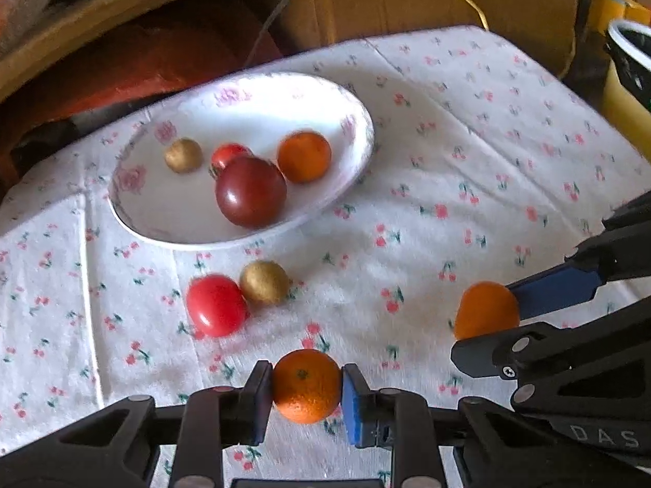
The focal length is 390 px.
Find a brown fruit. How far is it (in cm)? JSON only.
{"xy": [264, 282], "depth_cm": 19.4}
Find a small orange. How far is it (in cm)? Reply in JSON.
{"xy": [307, 386], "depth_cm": 14.5}
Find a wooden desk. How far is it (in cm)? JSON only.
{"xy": [60, 25], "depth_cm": 19.9}
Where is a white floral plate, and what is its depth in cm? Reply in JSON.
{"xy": [336, 98], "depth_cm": 26.4}
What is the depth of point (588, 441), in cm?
6.7
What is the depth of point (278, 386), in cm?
14.9
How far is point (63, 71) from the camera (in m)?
0.322
